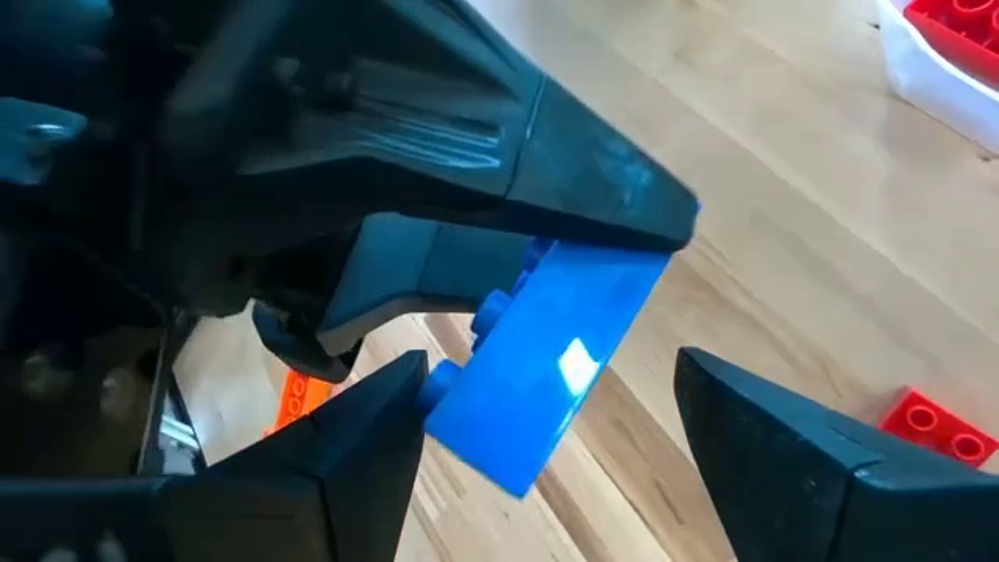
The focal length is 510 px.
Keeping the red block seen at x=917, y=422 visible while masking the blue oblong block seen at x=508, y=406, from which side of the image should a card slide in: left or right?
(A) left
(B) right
(A) left
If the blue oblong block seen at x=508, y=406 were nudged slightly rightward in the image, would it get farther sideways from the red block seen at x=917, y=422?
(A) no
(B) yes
(A) no
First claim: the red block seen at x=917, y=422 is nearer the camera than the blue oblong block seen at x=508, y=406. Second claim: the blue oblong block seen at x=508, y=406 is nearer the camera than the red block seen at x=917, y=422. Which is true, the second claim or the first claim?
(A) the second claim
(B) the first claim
(A) the second claim
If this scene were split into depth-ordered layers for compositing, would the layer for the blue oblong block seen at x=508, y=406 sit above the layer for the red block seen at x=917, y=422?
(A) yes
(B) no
(A) yes
